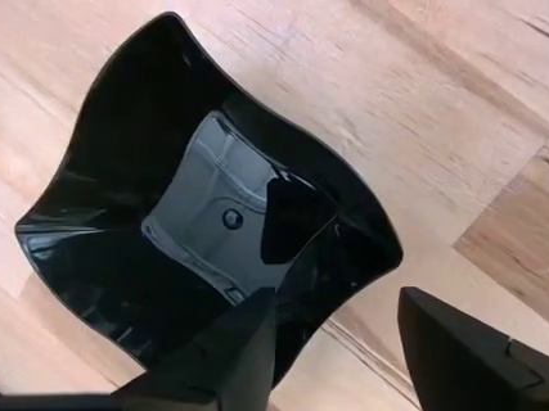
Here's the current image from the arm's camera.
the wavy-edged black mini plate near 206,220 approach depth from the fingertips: 3.7 cm
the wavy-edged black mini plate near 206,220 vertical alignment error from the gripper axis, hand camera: Up: 1.0 cm
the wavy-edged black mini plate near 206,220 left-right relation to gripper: Left
